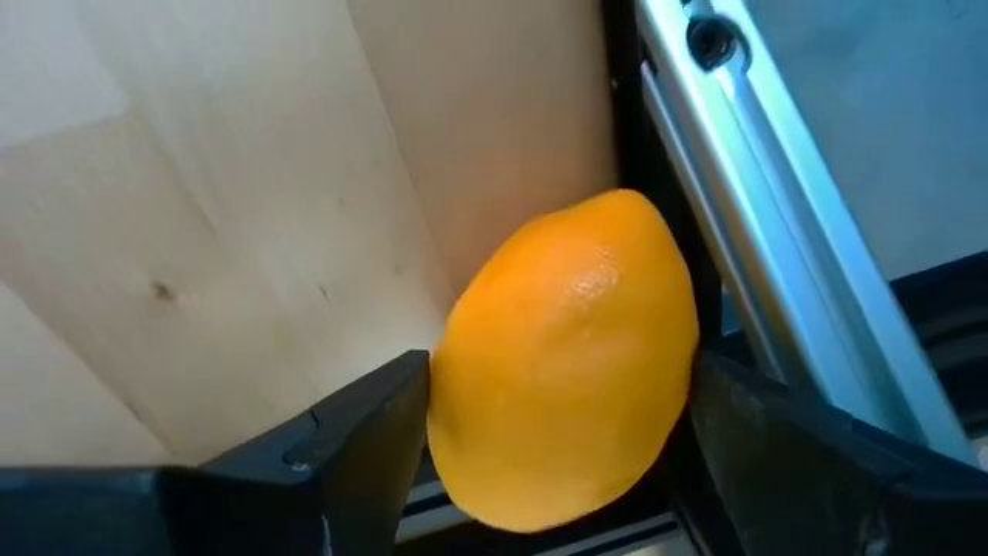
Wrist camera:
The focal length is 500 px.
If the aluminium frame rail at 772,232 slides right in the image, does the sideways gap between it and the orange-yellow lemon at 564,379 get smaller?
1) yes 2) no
2
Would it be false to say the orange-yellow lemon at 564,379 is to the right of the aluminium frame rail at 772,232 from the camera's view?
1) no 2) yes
2
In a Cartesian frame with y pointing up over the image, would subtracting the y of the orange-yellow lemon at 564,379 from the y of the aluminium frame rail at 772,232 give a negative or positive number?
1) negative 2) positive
2
